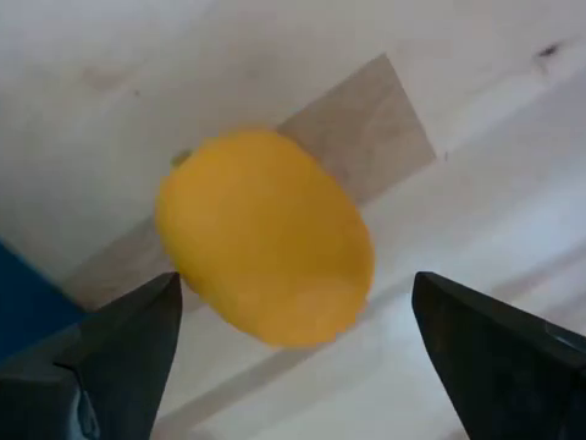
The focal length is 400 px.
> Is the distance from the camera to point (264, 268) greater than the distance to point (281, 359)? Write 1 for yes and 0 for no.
0
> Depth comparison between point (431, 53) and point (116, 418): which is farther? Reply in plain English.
Point (431, 53) is the more distant one.
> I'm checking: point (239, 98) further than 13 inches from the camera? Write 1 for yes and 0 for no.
0
